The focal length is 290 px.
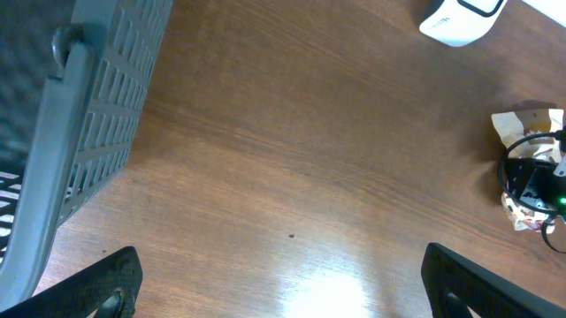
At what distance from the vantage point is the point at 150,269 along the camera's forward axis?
0.415 meters

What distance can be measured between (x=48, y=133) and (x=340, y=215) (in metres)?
0.397

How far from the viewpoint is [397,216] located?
0.488 meters

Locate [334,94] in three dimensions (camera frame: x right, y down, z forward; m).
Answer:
(0.078, -0.101, 0.447)

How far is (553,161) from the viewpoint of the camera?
43.0 centimetres

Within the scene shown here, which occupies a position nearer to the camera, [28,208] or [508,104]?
[28,208]

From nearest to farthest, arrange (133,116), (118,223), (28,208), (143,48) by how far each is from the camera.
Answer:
(28,208)
(143,48)
(133,116)
(118,223)

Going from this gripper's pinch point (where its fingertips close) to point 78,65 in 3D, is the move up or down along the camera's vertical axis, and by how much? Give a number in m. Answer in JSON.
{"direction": "up", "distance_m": 0.082}

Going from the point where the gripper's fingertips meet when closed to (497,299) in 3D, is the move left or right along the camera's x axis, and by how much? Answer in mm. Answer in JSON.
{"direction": "right", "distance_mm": 49}

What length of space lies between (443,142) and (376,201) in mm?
159

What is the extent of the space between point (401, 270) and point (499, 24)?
18.22 inches

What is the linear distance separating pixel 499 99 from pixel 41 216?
2.107ft

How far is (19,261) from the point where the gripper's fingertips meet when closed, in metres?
0.155

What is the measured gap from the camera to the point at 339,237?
0.469 m

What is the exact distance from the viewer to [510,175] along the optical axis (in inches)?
18.76

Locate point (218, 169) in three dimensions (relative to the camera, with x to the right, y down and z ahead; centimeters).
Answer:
(-9.6, 1.4, 42.1)

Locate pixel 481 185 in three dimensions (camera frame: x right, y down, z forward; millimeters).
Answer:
(358, 46, 518)

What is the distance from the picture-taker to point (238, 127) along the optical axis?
422mm

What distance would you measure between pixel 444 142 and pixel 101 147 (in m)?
0.501

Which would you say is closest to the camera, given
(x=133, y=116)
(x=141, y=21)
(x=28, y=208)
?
(x=28, y=208)

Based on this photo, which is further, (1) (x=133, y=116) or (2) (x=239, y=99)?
(2) (x=239, y=99)

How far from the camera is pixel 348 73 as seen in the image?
449 mm

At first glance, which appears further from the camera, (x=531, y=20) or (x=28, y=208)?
(x=531, y=20)

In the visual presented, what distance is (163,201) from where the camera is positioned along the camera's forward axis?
41.0 centimetres

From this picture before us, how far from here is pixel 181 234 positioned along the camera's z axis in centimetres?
41.9

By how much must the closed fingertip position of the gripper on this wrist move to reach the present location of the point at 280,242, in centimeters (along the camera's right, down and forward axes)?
(-0.5, 9.6, 35.5)

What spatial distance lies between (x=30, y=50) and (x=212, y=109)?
0.749 ft
